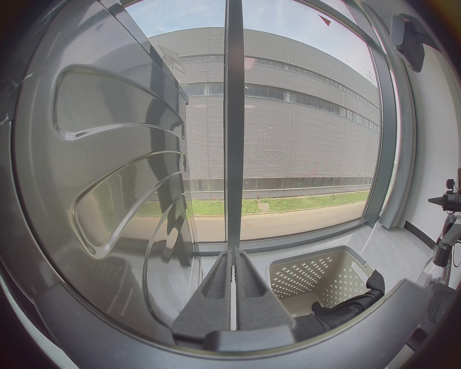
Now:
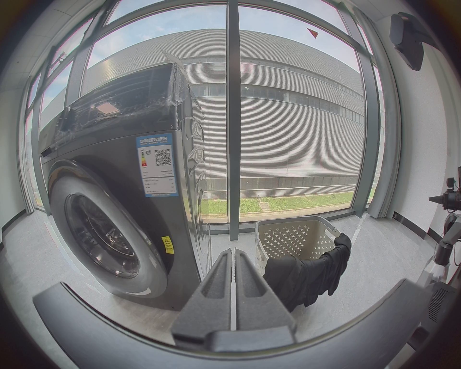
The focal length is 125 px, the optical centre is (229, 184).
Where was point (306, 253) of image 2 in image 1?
[322, 285]
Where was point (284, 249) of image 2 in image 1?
[297, 284]
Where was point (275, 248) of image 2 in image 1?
[286, 284]
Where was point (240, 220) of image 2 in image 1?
[241, 237]
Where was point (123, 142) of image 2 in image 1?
out of view
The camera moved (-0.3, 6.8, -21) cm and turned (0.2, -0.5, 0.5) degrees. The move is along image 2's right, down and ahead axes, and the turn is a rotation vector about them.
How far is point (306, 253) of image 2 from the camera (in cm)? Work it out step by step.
Same point in image 1: (322, 285)
Lens distortion: too large to triangulate
Estimated depth ≈ 59.8 cm
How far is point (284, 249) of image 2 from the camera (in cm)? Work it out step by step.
Same point in image 1: (297, 284)
Lens distortion: too large to triangulate
Estimated depth ≈ 61.2 cm
